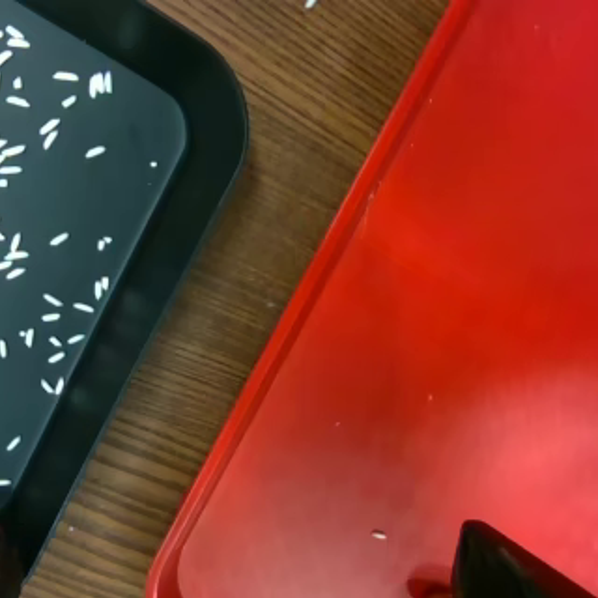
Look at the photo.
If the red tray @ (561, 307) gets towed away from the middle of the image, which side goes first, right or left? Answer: right
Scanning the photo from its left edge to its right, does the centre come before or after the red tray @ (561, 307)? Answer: before
